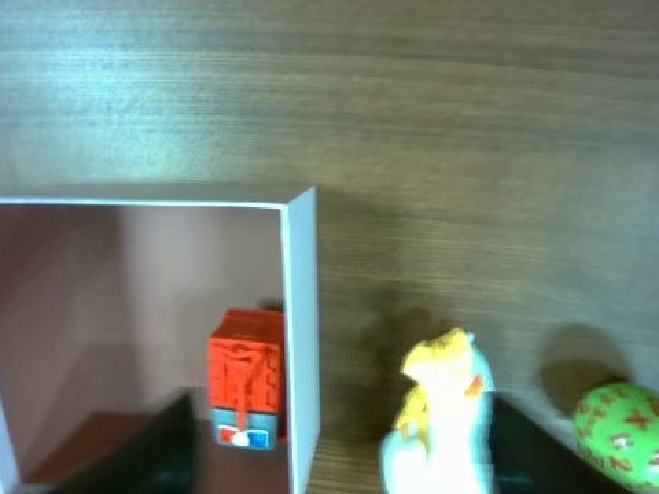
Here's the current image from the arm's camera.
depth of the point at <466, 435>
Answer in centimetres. around 27.5 centimetres
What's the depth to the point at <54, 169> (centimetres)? around 32.6 centimetres
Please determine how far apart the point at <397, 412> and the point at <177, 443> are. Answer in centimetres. around 28.8 centimetres
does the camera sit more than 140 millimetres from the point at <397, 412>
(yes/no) yes
